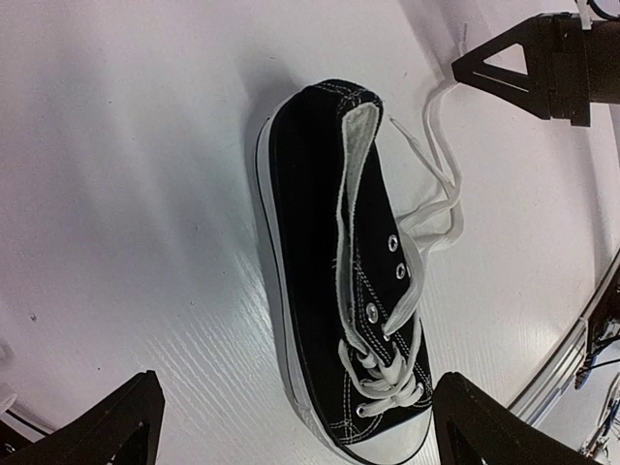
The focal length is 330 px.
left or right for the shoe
right

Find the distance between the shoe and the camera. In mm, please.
142

